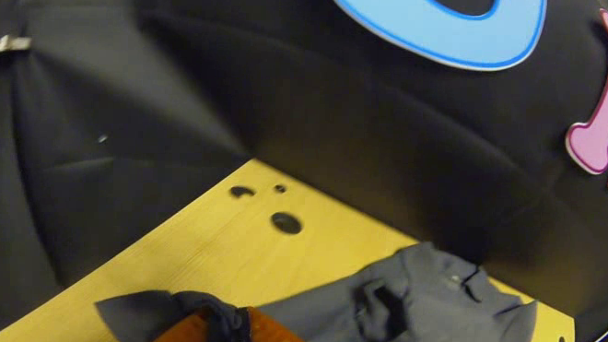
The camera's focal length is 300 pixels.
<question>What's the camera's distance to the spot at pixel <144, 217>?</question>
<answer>Approximately 565 mm.</answer>
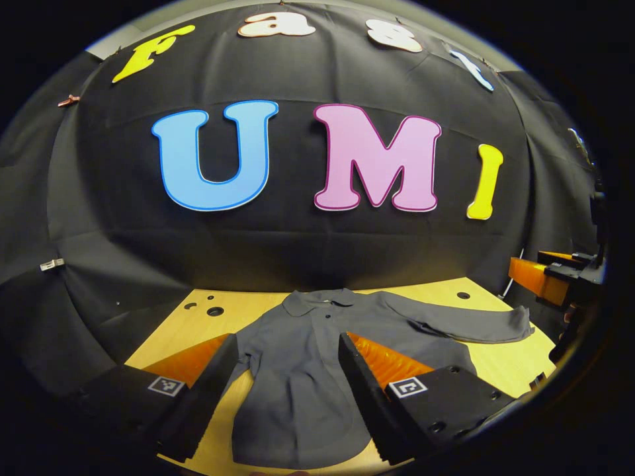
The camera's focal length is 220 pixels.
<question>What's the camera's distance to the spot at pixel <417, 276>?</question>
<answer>Approximately 687 mm.</answer>
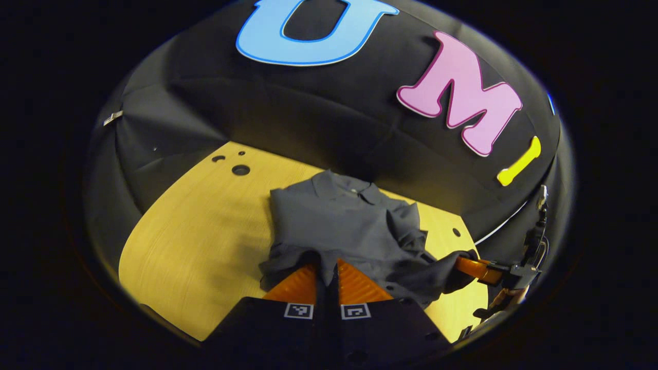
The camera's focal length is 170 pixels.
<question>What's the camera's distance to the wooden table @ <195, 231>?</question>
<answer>Approximately 239 mm.</answer>
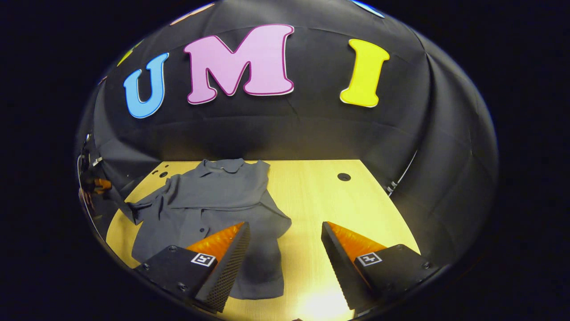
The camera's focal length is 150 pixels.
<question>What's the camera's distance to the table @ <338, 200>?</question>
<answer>Approximately 431 mm.</answer>
